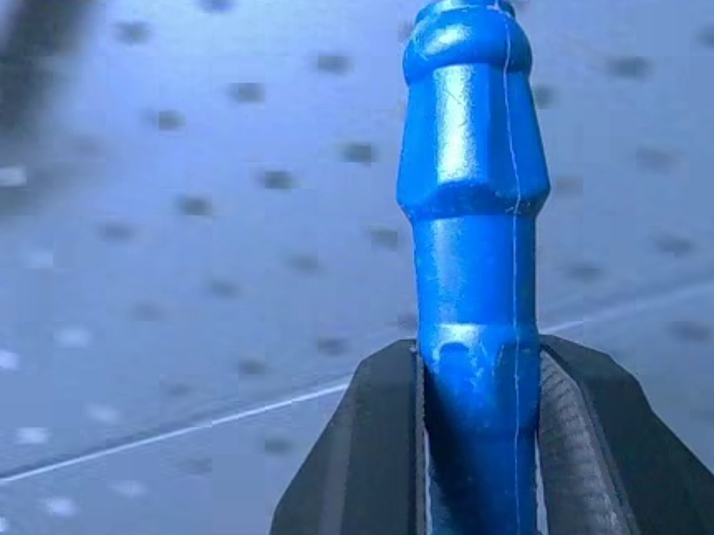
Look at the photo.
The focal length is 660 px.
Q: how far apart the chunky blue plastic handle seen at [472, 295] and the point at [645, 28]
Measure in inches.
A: 4.3
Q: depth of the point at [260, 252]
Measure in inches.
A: 7.4
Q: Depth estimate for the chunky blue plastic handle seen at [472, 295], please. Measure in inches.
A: 3.4
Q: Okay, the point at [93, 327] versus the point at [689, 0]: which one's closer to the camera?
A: point at [689, 0]
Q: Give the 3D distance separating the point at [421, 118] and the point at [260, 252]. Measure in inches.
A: 4.0
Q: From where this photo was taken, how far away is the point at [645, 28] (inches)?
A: 6.2
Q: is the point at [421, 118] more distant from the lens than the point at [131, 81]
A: nope
